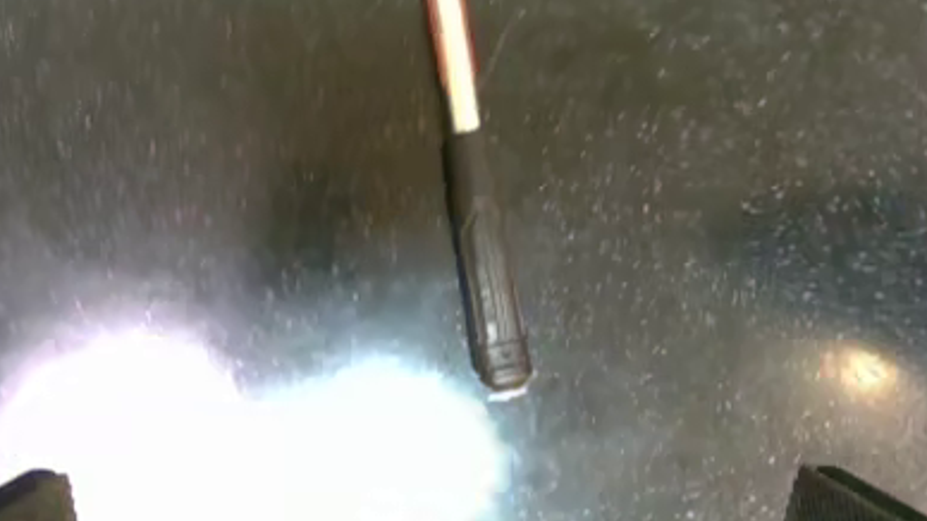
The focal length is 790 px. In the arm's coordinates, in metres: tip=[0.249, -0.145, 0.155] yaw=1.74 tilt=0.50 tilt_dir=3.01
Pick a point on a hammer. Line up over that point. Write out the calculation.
Hammer: at (452, 92)
Going straight down, the gripper lands at: (361, 326)
Gap right in the image ~ 0.027 m
Gap up in the image ~ 0.076 m
Image right, in the arm's axes = (cos(yaw), sin(yaw)) = (cos(1.74), sin(1.74)) = (-0.168, 0.986)
Image up, in the arm's axes = (-sin(yaw), cos(yaw)) = (-0.986, -0.168)
Move = gap right * image right + gap up * image up = 0.027 * (-0.168, 0.986) + 0.076 * (-0.986, -0.168) = (-0.079, 0.014) m
Goal = tip + move = (0.249, -0.145) + (-0.079, 0.014) = (0.170, -0.131) m
Distance to move = sqrt((-0.079)**2 + 0.014**2) = 0.080 m
Lined up already (within 0.02 m)? 0.080 >= 0.02, so no
